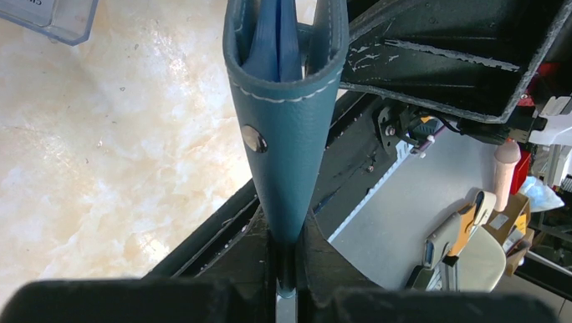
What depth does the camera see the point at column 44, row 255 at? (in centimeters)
23.7 centimeters
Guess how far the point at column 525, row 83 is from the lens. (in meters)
0.132 meters
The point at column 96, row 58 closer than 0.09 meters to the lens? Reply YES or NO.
NO
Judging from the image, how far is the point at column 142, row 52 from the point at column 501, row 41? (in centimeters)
20.5 centimeters
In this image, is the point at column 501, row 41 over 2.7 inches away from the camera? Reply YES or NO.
YES
